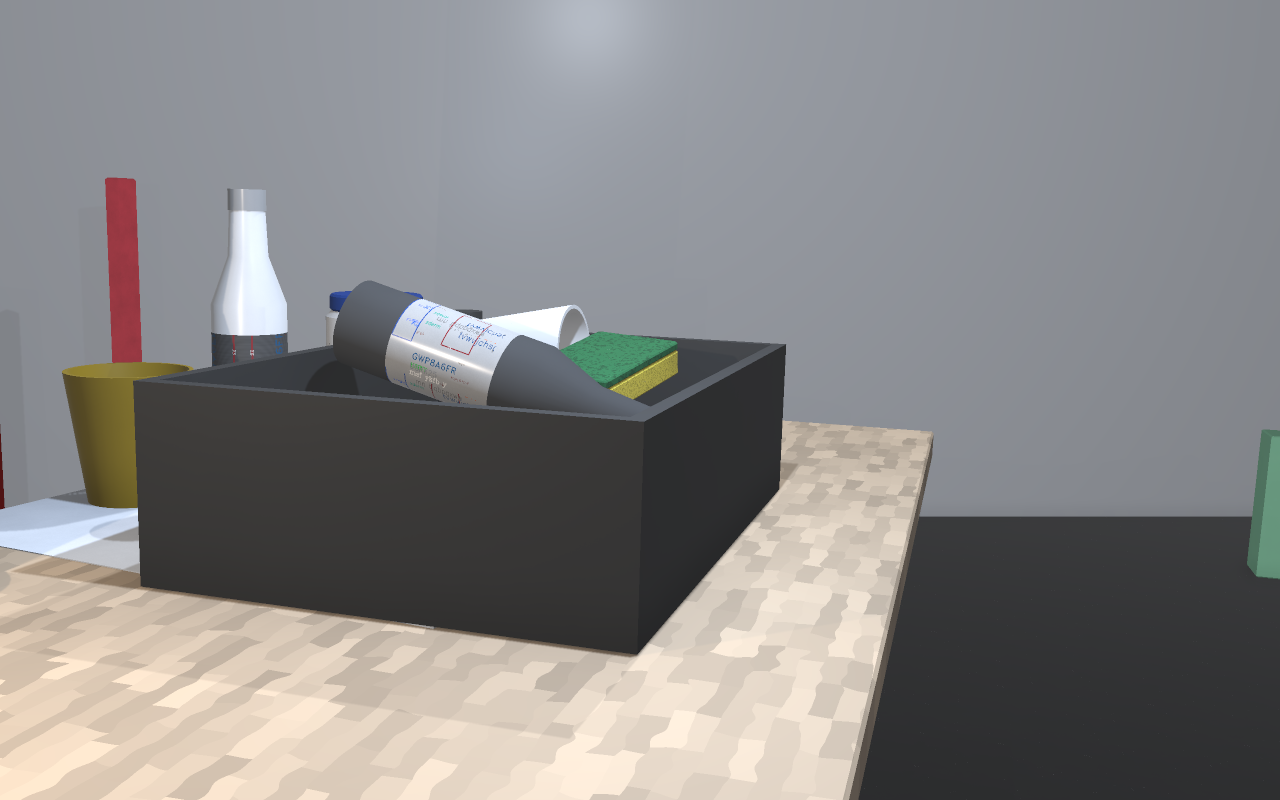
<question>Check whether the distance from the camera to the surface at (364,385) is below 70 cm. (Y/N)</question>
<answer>N</answer>
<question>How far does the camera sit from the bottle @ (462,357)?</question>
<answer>77.0 cm</answer>
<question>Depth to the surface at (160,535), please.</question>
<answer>68.5 cm</answer>
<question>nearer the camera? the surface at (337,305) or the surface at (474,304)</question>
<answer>the surface at (337,305)</answer>
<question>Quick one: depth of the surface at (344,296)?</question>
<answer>104.6 cm</answer>
